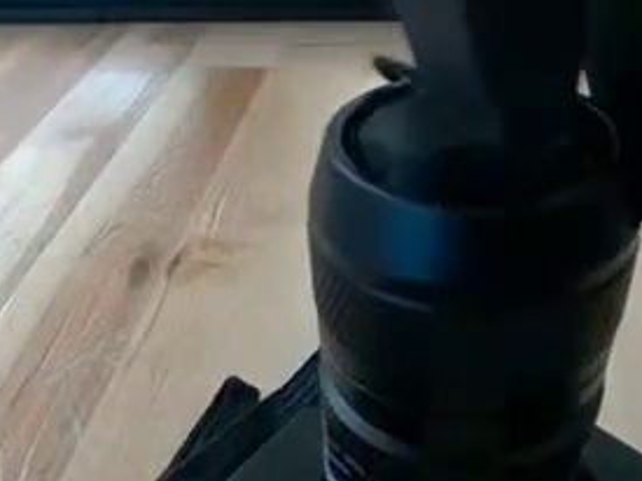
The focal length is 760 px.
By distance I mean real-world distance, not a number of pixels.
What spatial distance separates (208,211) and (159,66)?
0.471 ft

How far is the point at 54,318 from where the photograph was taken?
23.8 centimetres

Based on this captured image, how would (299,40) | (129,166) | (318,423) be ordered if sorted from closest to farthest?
(318,423)
(129,166)
(299,40)

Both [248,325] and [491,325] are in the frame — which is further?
[248,325]

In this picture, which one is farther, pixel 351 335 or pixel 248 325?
pixel 248 325

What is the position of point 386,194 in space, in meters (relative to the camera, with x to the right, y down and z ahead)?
(0.005, -0.004, 0.061)

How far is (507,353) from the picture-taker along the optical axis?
0.207 ft

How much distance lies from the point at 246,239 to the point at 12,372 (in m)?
0.088

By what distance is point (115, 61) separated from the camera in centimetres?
40.5

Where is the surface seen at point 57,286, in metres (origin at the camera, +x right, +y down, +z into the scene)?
(-0.086, 0.015, 0.252)

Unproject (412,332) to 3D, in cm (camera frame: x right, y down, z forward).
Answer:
(0.8, 0.8, 6.4)

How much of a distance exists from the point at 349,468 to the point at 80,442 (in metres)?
0.139

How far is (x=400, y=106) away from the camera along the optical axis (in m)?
0.068

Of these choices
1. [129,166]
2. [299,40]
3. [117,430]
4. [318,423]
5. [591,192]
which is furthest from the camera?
[299,40]

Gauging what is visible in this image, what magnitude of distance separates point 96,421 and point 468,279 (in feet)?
0.539

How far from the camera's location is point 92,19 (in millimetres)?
454

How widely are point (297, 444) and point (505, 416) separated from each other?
0.101 feet

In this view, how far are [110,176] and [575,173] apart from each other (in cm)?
27.0

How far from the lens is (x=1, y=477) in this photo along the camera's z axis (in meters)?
0.188

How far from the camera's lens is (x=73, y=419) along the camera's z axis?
0.665 feet

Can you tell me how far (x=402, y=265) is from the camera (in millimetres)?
62

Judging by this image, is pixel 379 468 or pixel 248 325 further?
pixel 248 325

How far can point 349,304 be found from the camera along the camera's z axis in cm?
6.7
